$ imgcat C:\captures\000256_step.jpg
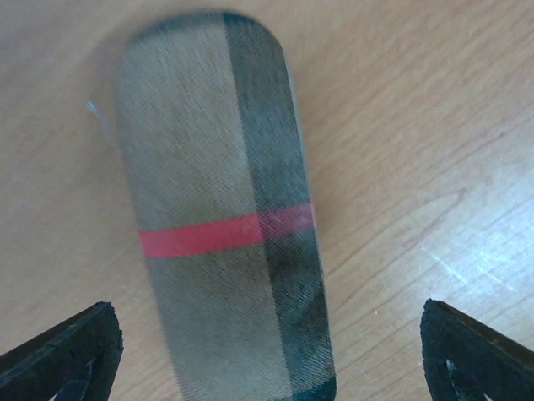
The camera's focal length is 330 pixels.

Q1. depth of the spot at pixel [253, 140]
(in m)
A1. 0.12 metres

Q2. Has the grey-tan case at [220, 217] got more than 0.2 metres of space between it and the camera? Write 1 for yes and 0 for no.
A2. 0

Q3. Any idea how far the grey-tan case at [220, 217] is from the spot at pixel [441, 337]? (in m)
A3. 0.08 metres

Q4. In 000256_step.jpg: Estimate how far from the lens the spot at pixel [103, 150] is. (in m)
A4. 0.14 metres

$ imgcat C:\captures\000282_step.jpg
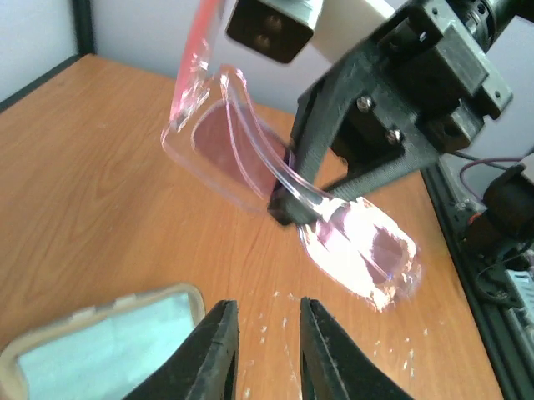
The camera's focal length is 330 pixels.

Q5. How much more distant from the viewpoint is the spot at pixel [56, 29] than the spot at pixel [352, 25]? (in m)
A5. 0.42 metres

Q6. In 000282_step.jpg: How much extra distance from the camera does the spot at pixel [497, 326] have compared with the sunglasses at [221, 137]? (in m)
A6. 0.28 metres

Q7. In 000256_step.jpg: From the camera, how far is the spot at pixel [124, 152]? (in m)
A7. 0.14 metres

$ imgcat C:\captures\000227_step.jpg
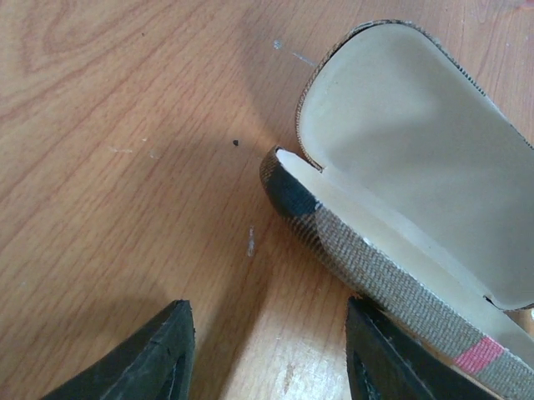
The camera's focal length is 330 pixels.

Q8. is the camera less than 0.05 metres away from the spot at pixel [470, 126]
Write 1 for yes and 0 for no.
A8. 0

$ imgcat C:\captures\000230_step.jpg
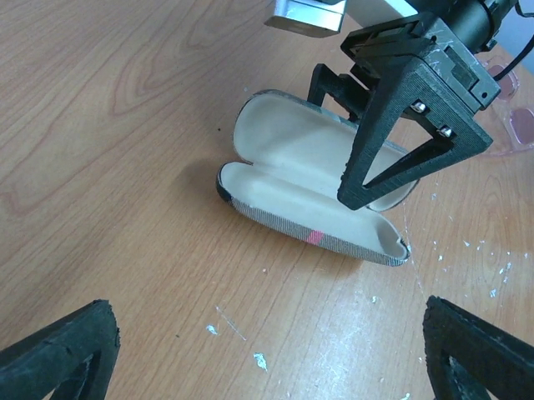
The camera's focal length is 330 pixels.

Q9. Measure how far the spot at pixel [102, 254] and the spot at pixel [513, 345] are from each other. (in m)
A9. 0.20 metres

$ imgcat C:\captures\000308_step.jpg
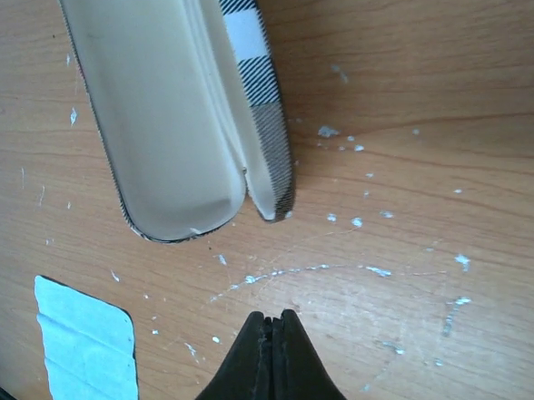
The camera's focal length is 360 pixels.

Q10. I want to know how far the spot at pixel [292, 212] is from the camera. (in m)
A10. 0.18 metres

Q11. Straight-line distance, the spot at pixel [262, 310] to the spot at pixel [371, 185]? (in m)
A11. 0.09 metres

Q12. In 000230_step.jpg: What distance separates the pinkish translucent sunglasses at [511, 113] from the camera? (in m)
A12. 0.47 metres

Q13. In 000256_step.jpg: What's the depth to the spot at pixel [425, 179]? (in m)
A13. 0.13 metres

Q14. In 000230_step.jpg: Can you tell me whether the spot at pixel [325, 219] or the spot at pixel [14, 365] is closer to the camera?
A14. the spot at pixel [14, 365]

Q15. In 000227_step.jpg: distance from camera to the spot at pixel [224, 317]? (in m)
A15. 0.10 metres

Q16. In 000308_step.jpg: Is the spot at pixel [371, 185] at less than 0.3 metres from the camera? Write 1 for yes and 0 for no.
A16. 1

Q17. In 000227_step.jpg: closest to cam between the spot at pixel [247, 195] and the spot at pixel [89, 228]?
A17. the spot at pixel [89, 228]

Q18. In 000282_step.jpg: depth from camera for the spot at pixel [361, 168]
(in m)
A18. 0.17 metres

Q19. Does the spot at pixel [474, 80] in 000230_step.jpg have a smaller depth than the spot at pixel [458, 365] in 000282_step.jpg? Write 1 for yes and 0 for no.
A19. 1

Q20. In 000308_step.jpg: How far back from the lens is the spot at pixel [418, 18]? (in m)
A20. 0.14 metres

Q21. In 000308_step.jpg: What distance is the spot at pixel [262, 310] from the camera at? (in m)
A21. 0.20 metres

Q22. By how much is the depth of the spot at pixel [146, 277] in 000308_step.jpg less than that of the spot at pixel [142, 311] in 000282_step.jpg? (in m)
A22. 0.04 metres

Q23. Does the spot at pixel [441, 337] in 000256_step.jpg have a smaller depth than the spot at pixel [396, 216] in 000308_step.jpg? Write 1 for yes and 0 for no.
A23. 1

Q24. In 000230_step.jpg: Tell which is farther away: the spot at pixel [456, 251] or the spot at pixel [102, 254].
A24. the spot at pixel [456, 251]

